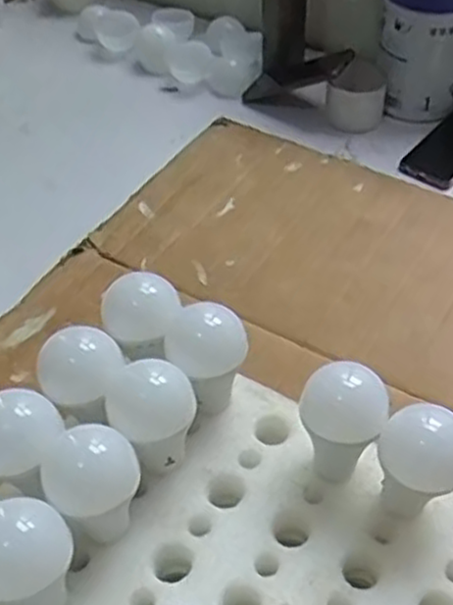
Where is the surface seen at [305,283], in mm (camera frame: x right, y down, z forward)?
(89, -21, 840)

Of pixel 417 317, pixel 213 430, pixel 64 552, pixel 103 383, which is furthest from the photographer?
pixel 417 317

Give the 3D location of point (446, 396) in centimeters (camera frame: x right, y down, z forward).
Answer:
(22.0, 9.4, 73.3)

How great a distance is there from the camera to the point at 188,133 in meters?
1.055

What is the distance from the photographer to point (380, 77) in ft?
3.428

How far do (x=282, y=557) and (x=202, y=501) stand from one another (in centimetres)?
7.8

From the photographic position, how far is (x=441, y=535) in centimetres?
55.4

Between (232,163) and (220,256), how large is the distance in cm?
17.3

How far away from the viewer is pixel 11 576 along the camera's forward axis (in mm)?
478

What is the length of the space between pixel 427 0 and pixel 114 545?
764 mm

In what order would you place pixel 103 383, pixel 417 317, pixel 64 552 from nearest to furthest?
pixel 64 552
pixel 103 383
pixel 417 317

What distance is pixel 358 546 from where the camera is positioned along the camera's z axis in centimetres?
55.6

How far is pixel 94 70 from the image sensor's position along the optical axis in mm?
1172

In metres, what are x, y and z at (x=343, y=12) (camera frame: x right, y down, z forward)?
(0.176, -0.431, 1.135)

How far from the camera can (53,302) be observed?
2.767ft

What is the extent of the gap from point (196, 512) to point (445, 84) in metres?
0.715

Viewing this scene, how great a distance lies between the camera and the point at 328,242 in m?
0.887

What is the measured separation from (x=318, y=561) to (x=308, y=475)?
7.5cm

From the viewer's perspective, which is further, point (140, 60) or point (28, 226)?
point (140, 60)

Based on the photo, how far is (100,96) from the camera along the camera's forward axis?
1.135 meters

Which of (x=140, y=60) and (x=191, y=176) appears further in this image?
(x=140, y=60)

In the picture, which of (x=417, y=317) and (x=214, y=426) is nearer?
(x=214, y=426)

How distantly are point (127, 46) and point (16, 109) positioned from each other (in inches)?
7.70
